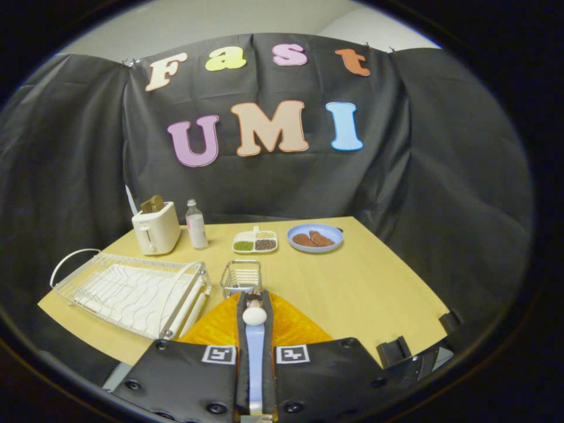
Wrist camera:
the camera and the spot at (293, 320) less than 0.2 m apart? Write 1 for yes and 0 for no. 1
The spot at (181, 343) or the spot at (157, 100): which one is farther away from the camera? The spot at (157, 100)
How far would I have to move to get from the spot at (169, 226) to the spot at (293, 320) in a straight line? 0.65 m
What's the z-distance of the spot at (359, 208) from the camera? 0.93 m
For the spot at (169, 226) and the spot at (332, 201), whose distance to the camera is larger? The spot at (332, 201)
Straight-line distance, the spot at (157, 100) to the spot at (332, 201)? 1.14 m
